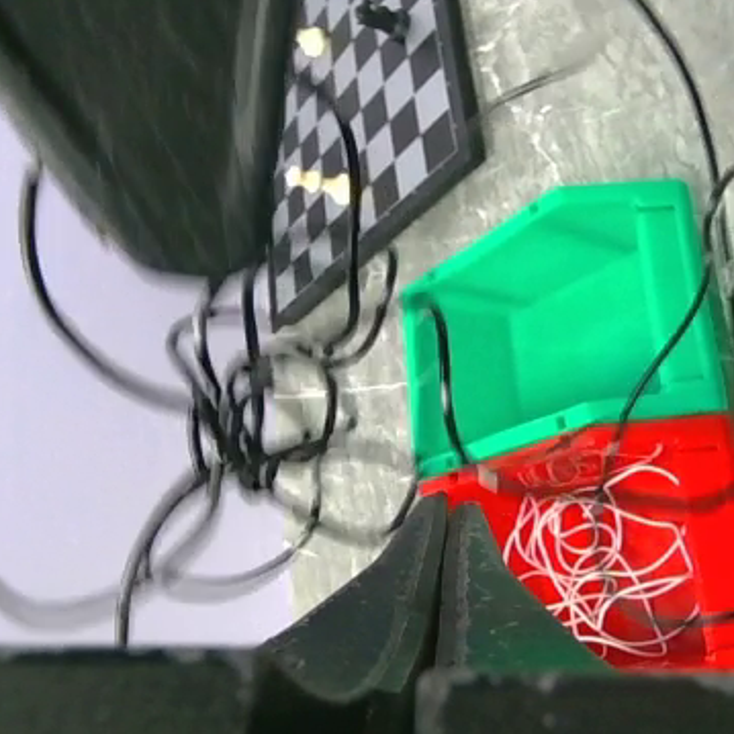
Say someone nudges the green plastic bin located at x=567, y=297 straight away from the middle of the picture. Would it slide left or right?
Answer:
Right.
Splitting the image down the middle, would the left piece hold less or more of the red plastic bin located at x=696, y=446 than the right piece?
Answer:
Less.
